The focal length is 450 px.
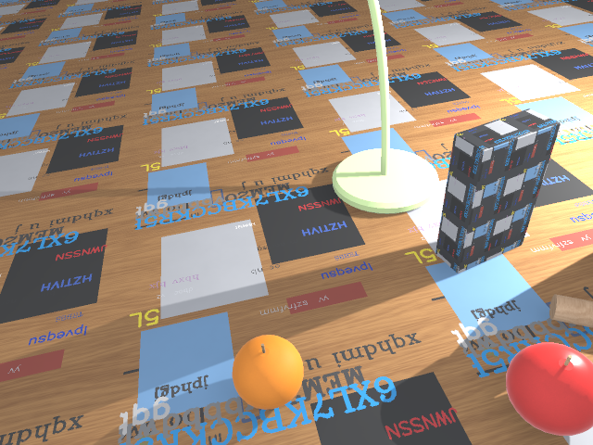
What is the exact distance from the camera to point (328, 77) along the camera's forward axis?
0.958 m

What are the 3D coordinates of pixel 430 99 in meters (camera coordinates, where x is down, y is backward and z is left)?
(-0.227, -0.840, -0.248)

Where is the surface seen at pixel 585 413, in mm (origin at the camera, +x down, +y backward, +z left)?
(137, -326, -207)

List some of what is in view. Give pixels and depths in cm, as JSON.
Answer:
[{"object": "box", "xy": [493, 187], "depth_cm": 44.0}]

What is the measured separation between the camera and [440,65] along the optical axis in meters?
0.961

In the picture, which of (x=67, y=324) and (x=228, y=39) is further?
(x=228, y=39)

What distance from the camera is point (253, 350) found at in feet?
1.243

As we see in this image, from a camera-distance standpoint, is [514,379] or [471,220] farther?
[471,220]

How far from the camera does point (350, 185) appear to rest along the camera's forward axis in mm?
616

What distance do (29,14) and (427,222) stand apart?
1682 mm

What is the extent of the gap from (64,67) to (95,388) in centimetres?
97.9

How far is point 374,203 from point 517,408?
294mm

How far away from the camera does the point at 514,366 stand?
360 mm

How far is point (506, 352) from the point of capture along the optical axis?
16.62 inches

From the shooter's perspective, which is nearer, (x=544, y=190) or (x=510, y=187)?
(x=510, y=187)

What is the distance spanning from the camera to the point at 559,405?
0.327 meters

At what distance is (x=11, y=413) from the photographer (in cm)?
41.3

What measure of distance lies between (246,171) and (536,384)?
486mm
